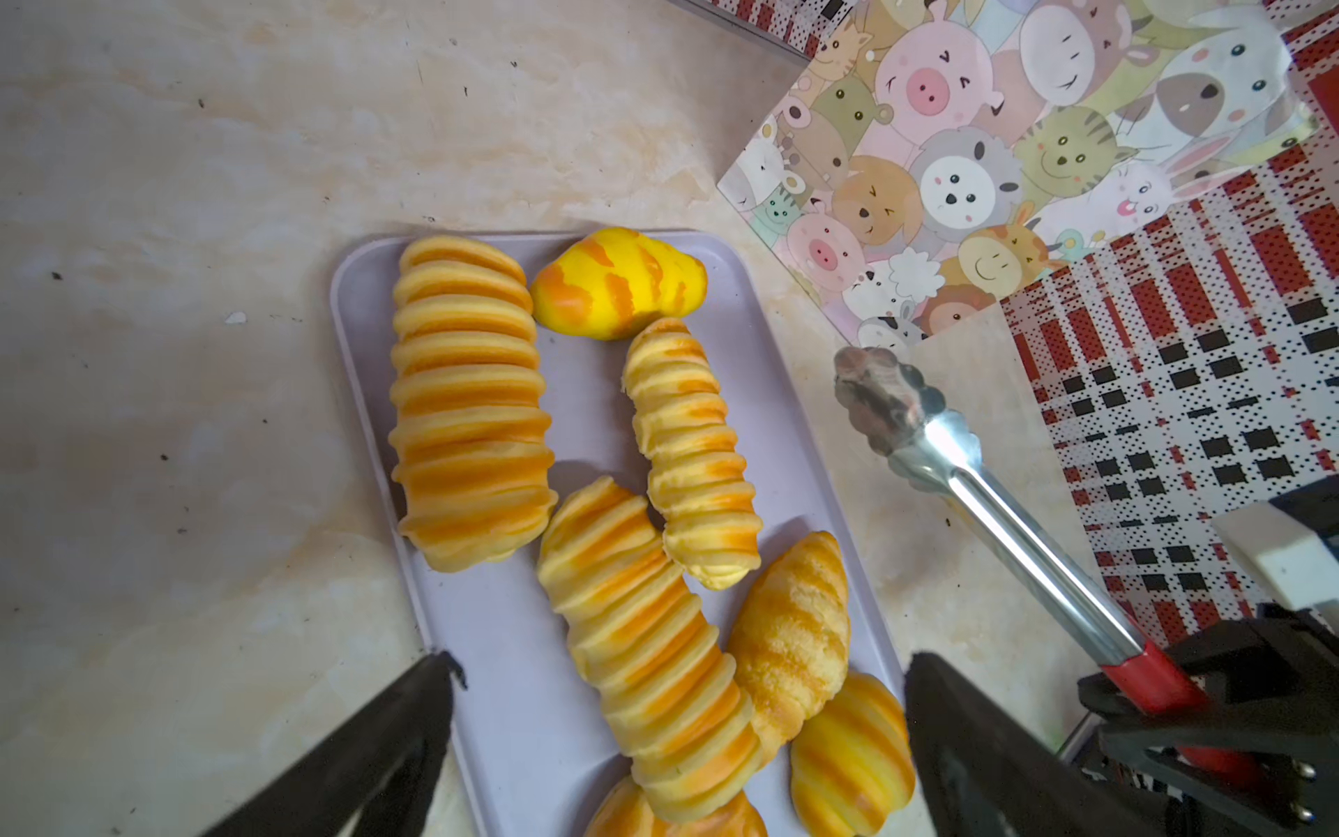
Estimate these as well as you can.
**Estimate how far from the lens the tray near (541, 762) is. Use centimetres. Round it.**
21

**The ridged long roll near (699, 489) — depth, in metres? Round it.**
0.24

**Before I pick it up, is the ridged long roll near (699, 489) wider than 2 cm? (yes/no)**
yes

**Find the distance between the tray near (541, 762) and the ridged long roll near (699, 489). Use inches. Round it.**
5

